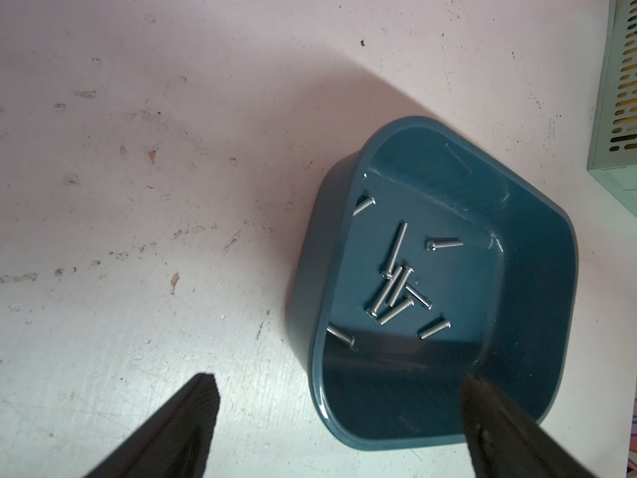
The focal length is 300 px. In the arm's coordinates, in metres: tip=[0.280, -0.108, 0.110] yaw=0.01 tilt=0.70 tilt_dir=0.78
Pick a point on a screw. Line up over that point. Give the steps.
Screw: at (407, 302)
Where the gripper would land: (251, 312)
Offset right in the picture ≈ 0.121 m
Offset up in the picture ≈ -0.009 m (measured parallel to the ground, though from here the point appears above the landing spot)
Picture right, in the arm's axes = (cos(yaw), sin(yaw)) = (cos(0.01), sin(0.01)) = (1.000, 0.010)
Picture up, in the arm's axes = (-sin(yaw), cos(yaw)) = (-0.010, 1.000)
Move = offset right × picture right + offset up × picture up = 0.121 × (1.000, 0.010) + (-0.009) × (-0.010, 1.000) = (0.121, -0.008) m
New position = tip + move = (0.280, -0.108) + (0.121, -0.008) = (0.401, -0.116) m
Distance to move = √(0.121² + (-0.008)²) = 0.121 m
Already lined up (within 0.02 m)? 0.121 ≥ 0.02, so no
